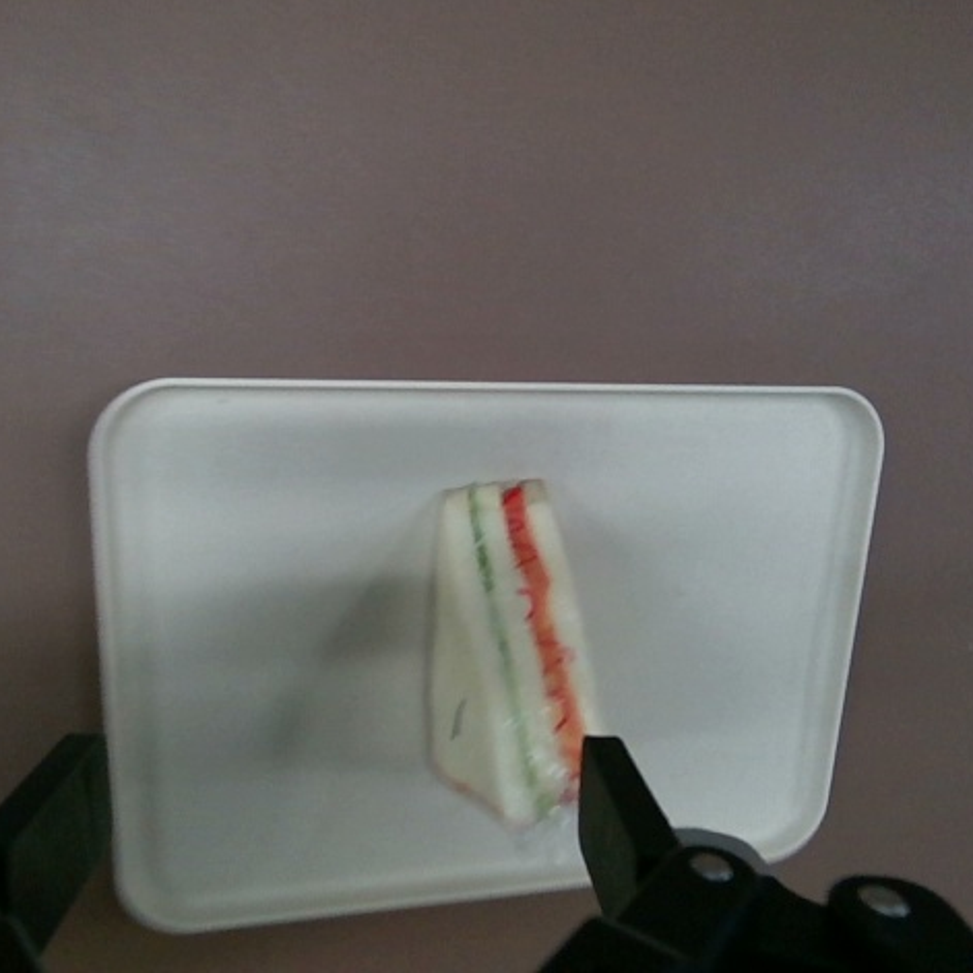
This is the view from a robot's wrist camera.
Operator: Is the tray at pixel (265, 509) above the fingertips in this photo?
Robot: Yes.
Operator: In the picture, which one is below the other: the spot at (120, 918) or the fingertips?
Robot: In the picture, the spot at (120, 918) is below the fingertips.
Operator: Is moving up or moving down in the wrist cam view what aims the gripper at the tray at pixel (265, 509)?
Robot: Head up to aim at the tray.
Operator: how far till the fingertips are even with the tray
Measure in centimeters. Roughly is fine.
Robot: 20 cm or so.
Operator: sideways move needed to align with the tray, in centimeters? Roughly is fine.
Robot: Estimate: 5 cm to the left.
